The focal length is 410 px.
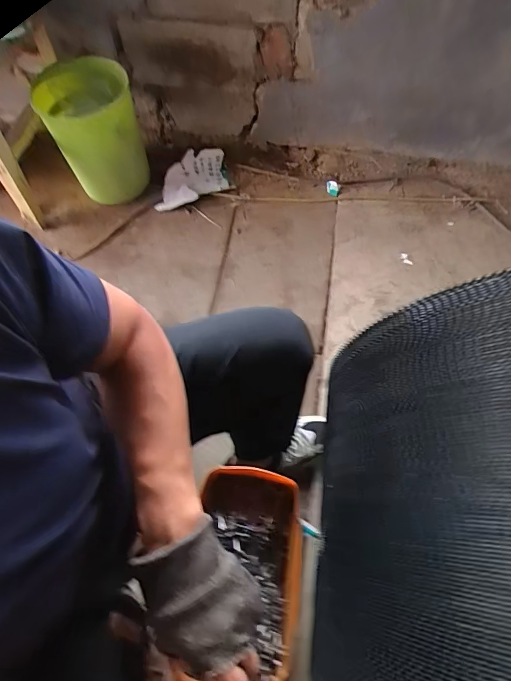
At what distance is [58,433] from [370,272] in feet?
3.148

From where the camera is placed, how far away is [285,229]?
118.2 cm

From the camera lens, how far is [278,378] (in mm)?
561

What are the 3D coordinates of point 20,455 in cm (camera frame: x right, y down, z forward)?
(-15.5, 7.6, 27.2)

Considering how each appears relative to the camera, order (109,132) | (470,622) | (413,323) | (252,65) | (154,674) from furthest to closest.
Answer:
1. (252,65)
2. (109,132)
3. (154,674)
4. (470,622)
5. (413,323)

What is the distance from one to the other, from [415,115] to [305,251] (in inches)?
19.99

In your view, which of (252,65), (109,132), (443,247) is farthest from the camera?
(443,247)

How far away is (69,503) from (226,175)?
46.38 inches

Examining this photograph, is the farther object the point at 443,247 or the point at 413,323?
the point at 443,247

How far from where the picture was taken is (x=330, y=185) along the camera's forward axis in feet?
4.016

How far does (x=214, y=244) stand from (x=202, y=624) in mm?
991

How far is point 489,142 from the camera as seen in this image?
122.1 centimetres

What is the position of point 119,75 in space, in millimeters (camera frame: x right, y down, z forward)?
(-336, -656, 1019)

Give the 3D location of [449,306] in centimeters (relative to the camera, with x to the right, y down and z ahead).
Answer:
(17.4, -3.0, 36.9)

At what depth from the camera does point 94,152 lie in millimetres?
1010

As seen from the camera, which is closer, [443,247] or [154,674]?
[154,674]

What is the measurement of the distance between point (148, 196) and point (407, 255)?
0.777 meters

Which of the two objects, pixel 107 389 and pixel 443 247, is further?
pixel 443 247

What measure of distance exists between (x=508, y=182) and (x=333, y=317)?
0.737 metres

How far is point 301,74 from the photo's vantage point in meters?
1.137

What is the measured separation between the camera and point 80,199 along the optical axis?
126.8cm

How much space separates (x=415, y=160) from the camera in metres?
1.257

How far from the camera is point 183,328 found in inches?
22.03
